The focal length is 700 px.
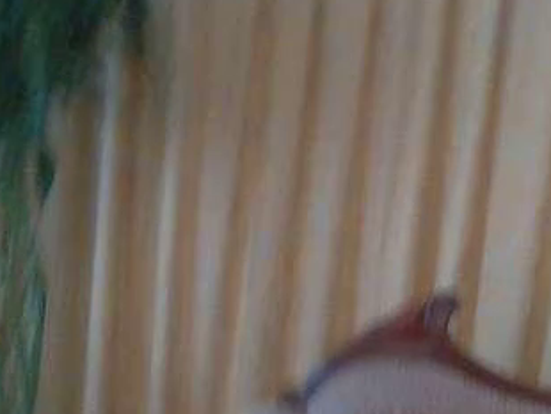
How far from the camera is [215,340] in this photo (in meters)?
2.172

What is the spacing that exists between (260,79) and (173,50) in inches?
10.61

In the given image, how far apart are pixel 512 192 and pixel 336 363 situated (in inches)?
30.86

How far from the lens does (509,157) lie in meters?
1.933

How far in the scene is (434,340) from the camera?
147.0cm

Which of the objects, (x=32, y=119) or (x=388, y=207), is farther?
(x=388, y=207)

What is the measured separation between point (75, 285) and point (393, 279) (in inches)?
38.28

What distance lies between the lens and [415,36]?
6.550 ft

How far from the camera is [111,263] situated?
2.188m

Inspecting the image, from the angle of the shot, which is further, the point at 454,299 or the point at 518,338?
the point at 518,338

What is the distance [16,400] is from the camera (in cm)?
163.1

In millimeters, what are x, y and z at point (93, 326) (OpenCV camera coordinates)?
(-551, 368, 2195)

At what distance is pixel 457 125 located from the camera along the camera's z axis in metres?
1.966

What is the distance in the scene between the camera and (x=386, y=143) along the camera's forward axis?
79.51 inches

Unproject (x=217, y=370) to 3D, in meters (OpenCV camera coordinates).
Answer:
(-0.178, 0.509, 2.174)

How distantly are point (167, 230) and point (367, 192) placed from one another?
60.4 cm

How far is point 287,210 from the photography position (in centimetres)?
210.0

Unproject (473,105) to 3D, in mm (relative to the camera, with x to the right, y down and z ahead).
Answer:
(556, -284, 1955)

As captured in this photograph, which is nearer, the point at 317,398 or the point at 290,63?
the point at 317,398

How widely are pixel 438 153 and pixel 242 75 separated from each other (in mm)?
609

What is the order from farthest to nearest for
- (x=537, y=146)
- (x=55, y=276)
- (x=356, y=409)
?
(x=55, y=276) > (x=537, y=146) > (x=356, y=409)

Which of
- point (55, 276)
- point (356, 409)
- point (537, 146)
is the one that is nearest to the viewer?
point (356, 409)

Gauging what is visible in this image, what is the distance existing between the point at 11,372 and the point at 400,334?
885 mm
